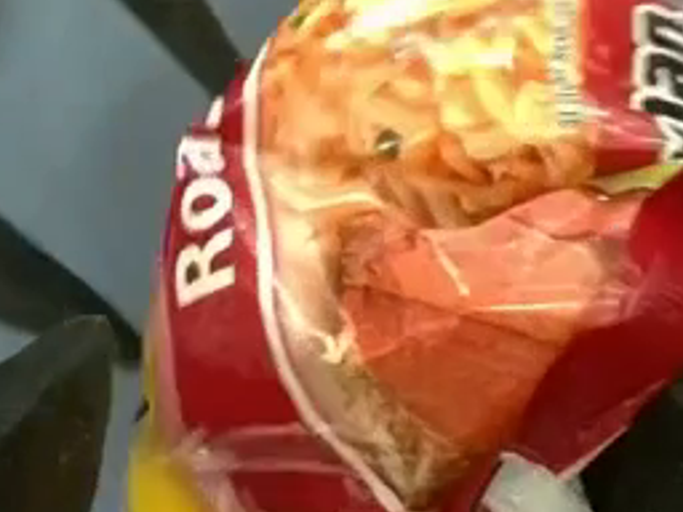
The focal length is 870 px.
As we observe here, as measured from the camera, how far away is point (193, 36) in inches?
6.25

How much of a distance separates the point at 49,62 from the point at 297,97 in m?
0.23

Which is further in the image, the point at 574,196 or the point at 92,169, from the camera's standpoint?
the point at 92,169

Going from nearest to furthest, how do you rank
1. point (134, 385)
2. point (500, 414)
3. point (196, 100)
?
point (500, 414) → point (134, 385) → point (196, 100)

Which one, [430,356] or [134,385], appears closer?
[430,356]

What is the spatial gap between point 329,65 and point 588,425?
48 mm

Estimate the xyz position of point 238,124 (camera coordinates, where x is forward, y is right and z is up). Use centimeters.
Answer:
(10.4, -1.3, 1.6)

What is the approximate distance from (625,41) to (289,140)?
37mm

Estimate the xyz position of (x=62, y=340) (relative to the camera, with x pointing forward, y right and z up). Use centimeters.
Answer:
(9.6, -3.1, -0.9)

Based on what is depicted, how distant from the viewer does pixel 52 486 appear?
0.08 metres

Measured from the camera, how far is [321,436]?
0.293 feet

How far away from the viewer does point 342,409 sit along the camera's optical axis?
3.45 inches

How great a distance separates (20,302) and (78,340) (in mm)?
78

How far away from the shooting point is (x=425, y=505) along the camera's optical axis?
3.43 inches

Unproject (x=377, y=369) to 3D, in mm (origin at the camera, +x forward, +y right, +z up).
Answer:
(85, 3, -11)

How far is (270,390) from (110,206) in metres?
0.16

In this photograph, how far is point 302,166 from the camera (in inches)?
3.80

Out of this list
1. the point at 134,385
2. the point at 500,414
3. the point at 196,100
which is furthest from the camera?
the point at 196,100

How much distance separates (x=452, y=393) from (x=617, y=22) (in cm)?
4.2

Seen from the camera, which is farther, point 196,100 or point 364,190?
point 196,100

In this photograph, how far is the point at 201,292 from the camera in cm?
9.7

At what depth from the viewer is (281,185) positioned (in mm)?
97

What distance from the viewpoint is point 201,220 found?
0.10 meters
